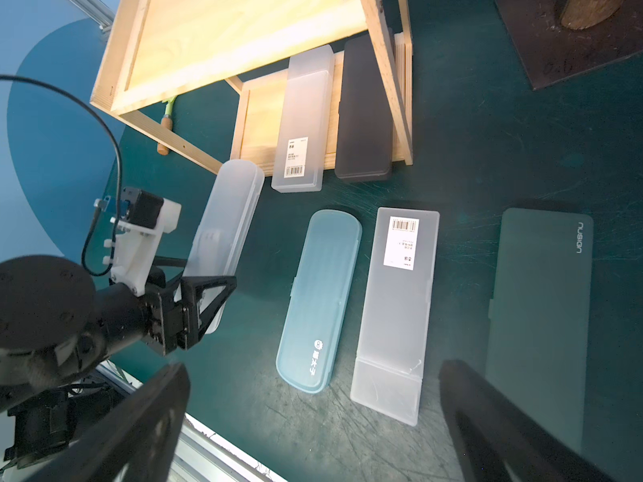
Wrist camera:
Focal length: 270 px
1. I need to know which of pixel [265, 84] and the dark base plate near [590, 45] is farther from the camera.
pixel [265, 84]
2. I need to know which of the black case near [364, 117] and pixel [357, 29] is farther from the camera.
black case near [364, 117]
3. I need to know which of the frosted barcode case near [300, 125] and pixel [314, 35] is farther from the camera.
frosted barcode case near [300, 125]
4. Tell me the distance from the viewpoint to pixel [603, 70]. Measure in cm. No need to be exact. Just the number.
30
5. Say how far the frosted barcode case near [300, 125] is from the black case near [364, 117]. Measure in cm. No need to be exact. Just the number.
9
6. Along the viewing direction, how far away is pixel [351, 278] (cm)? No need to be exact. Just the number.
36
